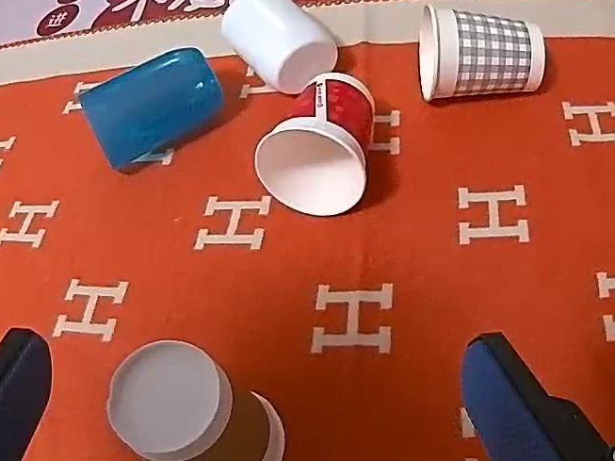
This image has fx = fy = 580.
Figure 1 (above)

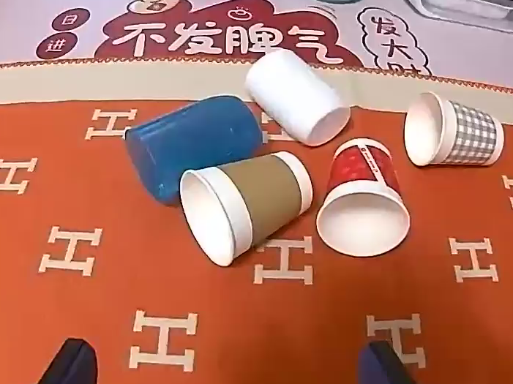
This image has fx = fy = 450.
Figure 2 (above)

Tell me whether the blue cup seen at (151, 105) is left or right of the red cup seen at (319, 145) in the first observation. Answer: Left.
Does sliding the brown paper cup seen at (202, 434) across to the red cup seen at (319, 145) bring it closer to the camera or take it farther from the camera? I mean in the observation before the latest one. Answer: Farther.
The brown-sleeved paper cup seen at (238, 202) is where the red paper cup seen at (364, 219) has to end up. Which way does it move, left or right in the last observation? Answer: Left.
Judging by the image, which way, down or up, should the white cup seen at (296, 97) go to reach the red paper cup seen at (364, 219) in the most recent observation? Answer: Down.
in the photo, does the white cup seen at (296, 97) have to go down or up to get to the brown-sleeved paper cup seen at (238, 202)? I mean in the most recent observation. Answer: Down.
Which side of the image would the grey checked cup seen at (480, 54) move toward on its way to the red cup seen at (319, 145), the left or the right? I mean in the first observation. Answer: Left.
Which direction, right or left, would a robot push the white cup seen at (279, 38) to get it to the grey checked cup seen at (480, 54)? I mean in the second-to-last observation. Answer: Right.
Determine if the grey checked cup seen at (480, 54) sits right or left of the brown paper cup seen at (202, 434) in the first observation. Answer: Right.
